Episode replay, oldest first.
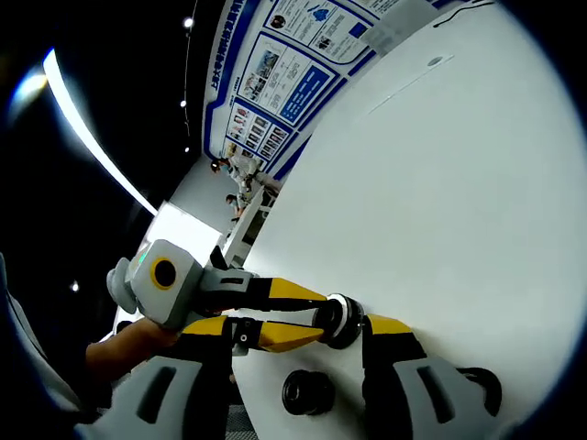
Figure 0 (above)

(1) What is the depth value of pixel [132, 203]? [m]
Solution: 2.56 m
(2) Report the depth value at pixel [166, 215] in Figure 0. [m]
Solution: 3.58 m
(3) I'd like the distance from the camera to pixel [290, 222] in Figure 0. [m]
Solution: 0.43 m
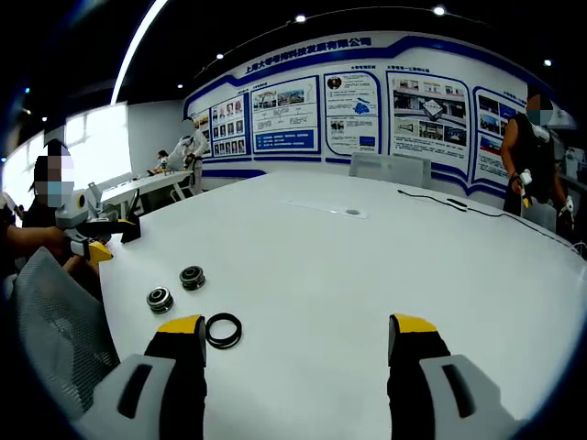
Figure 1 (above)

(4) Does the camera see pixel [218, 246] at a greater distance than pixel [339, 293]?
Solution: yes
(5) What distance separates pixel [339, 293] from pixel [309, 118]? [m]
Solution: 2.39 m
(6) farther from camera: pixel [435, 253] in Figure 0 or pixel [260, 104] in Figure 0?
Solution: pixel [260, 104] in Figure 0
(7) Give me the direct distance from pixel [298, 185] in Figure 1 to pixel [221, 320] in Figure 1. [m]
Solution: 0.73 m
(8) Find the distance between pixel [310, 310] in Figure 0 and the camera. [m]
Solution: 0.19 m
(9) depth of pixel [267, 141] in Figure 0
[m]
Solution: 3.08 m
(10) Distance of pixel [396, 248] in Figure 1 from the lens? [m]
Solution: 0.35 m
